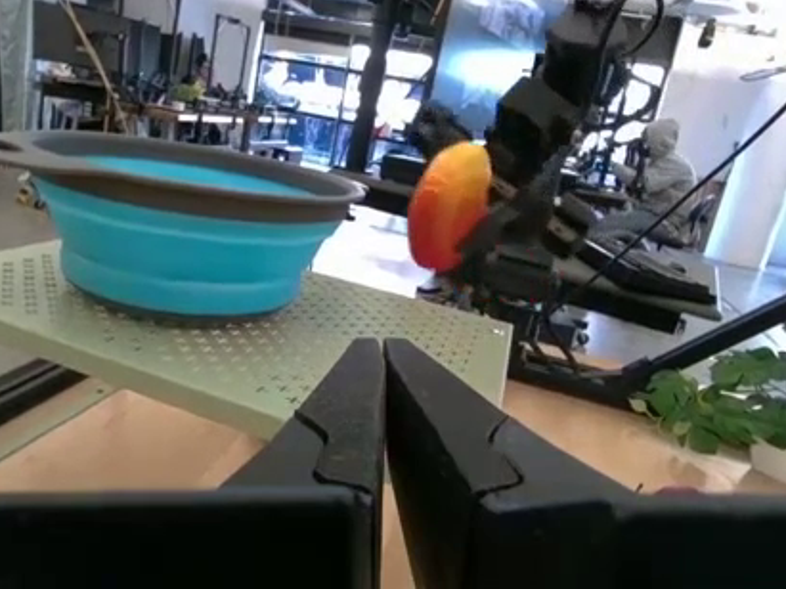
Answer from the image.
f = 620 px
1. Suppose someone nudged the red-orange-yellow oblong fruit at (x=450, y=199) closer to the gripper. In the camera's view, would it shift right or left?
Left
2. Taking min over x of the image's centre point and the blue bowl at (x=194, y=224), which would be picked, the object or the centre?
The object
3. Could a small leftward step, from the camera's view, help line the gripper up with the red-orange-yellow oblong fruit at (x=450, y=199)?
No
